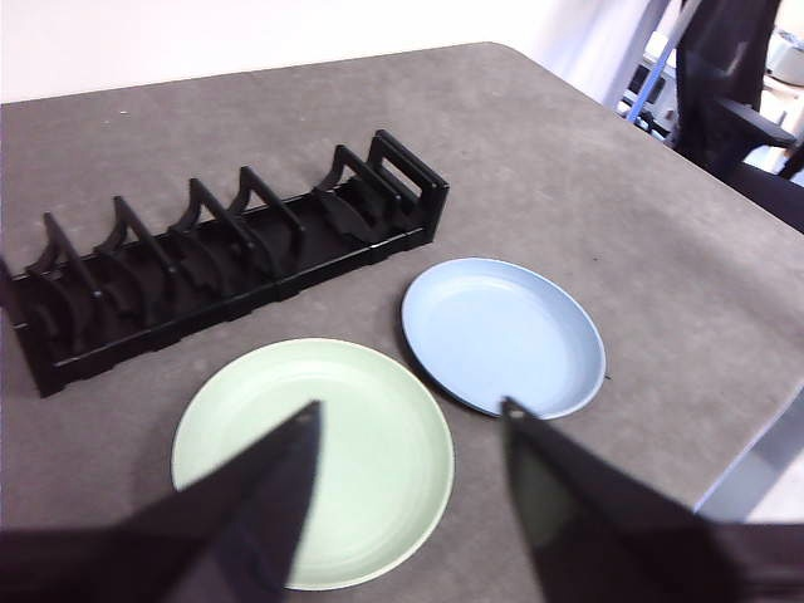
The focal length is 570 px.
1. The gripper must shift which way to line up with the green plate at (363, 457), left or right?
It's left for the green plate at (363, 457).
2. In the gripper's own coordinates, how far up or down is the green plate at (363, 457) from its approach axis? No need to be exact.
It's 20 centimeters down in the gripper's frame.
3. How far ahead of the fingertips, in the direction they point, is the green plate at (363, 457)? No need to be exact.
Still 26 centimeters.
